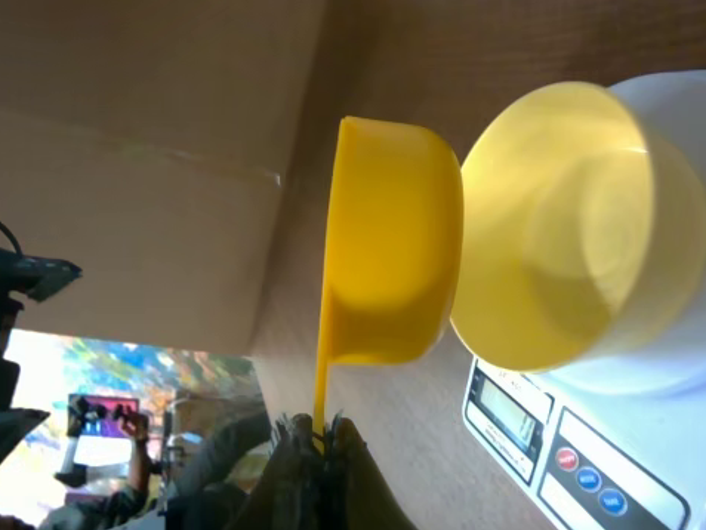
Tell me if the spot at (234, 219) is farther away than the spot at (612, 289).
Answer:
yes
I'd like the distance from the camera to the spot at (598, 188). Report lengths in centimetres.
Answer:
22 centimetres
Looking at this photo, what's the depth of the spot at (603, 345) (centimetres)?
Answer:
17 centimetres
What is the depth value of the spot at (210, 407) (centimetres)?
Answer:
267 centimetres
